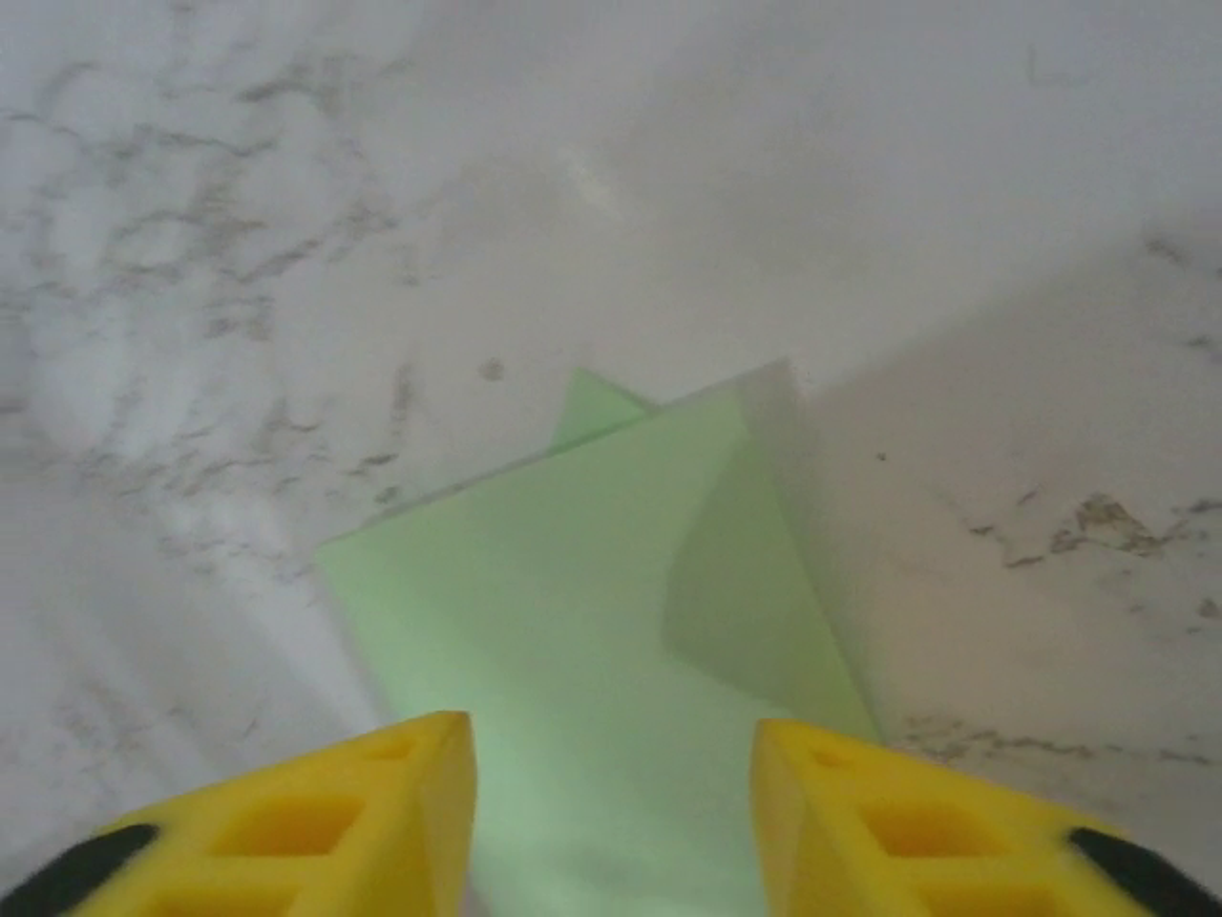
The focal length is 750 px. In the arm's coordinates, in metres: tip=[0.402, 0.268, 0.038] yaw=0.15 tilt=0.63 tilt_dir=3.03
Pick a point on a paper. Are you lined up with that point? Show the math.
Paper: pixel (604, 600)
Going straight down, the gripper lands at: (707, 672)
Error right in the image ≈ -0.019 m
Error up in the image ≈ 0.007 m
Image right, in the arm's axes = (cos(yaw), sin(yaw)) = (cos(0.15), sin(0.15)) = (0.989, 0.149)
Image up, in the arm's axes = (-sin(yaw), cos(yaw)) = (-0.149, 0.989)
Move = error right × image right + error up × image up = -0.019 × (0.989, 0.149) + 0.007 × (-0.149, 0.989) = (-0.020, 0.004) m
New position = tip + move = (0.402, 0.268) + (-0.020, 0.004) = (0.382, 0.272) m
Length of the move = √((-0.020)² + 0.004²) = 0.02040 m
Lined up (within 0.02 m)? 0.02040 ≥ 0.02, so no
